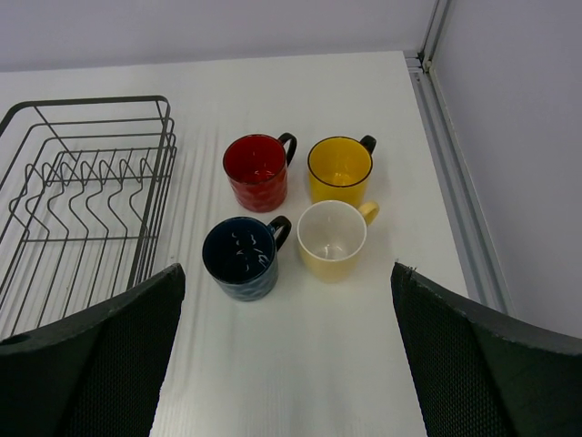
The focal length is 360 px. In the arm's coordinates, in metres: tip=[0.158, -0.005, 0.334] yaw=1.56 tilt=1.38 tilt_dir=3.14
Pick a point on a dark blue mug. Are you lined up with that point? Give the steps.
Dark blue mug: at (241, 246)
Where the gripper would land, going straight down: (303, 369)
Offset right in the picture ≈ -0.078 m
Offset up in the picture ≈ 0.147 m
Picture right, in the arm's axes = (cos(yaw), sin(yaw)) = (cos(1.56), sin(1.56)) = (0.011, 1.000)
Picture up, in the arm's axes = (-sin(yaw), cos(yaw)) = (-1.000, 0.011)
Move = offset right · picture right + offset up · picture up = -0.078 · (0.011, 1.000) + 0.147 · (-1.000, 0.011) = (-0.148, -0.076) m
Target = tip + move = (0.158, -0.005) + (-0.148, -0.076) = (0.010, -0.081) m
Distance to move = √((-0.148)² + (-0.076)²) = 0.166 m
Lined up (within 0.02 m)? 0.166 ≥ 0.02, so no
